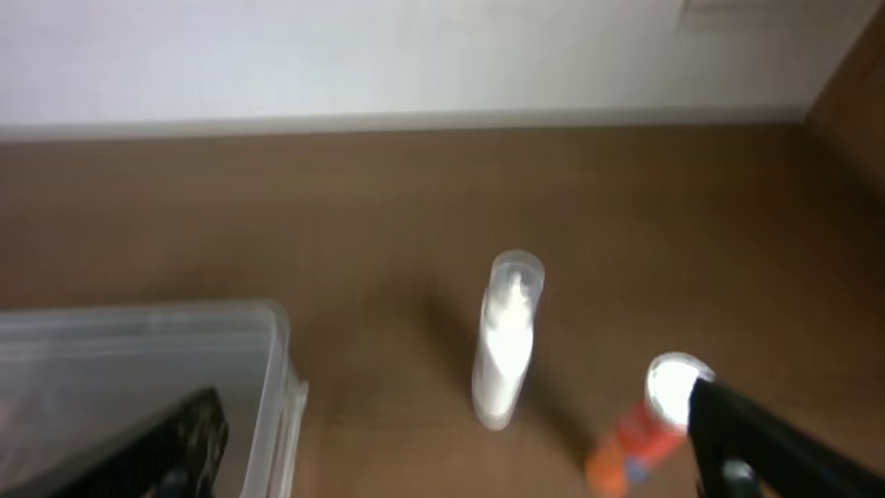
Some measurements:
### State whether the container at pixel [100, 365] appears left or right of the gripper. Tell me briefly.
Left, I think.

### Given the gripper's current pointing direction, how far ahead of the fingertips is the container at pixel [100, 365]? Roughly is fine. Tell me briefly.
About 22 centimeters.

